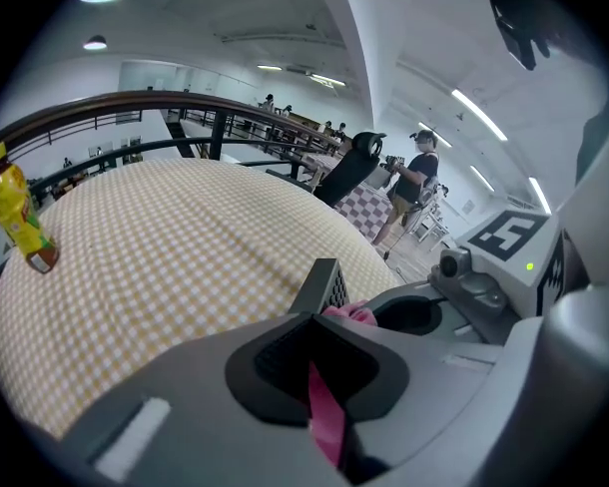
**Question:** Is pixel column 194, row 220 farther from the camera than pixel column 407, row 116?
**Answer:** No.

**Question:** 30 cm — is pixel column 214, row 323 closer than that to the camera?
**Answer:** Yes.

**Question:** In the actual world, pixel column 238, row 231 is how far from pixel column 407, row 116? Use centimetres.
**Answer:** 715.8

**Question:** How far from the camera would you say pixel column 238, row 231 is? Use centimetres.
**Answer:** 28.9

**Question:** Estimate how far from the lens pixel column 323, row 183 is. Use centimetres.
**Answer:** 89.5

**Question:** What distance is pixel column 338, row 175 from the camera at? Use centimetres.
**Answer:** 82.7

